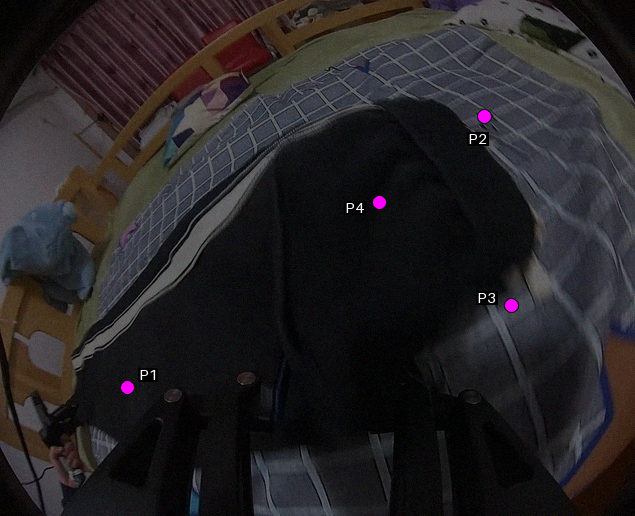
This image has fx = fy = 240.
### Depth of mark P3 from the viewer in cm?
10.1 cm

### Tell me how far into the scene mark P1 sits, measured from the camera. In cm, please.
17.8 cm

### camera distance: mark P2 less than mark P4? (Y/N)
N

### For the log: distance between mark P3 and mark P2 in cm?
18.7 cm

